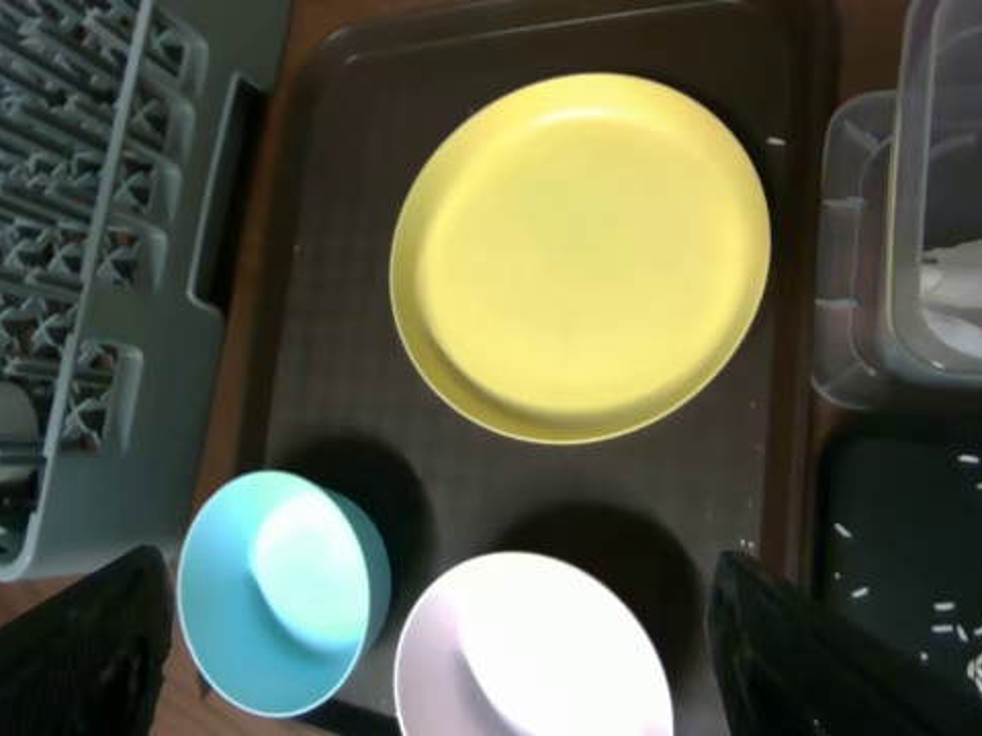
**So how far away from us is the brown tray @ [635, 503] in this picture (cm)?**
Its depth is about 31.3 centimetres.

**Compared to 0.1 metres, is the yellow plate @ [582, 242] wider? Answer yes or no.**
Yes.

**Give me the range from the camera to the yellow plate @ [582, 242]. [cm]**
Somewhere near 33.9 centimetres.

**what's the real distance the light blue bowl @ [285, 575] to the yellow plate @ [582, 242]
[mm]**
Close to 250 millimetres.

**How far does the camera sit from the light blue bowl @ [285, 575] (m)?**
The camera is 0.385 metres from the light blue bowl @ [285, 575].

